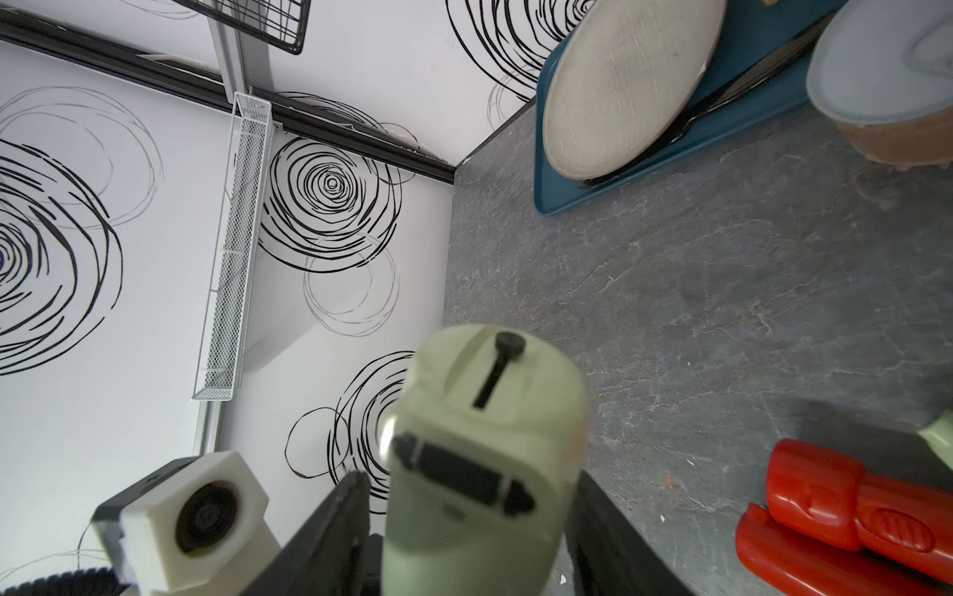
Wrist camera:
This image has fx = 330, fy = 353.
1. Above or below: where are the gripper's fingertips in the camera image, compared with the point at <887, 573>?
In the camera image, the gripper's fingertips are above the point at <887, 573>.
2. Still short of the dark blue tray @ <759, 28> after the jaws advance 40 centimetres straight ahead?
No.
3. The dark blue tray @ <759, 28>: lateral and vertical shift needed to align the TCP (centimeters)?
Move 21.9 centimetres right and 14.5 centimetres up to align with the dark blue tray @ <759, 28>.
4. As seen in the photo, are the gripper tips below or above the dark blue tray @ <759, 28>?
The gripper tips appear below the dark blue tray @ <759, 28> in the photo.
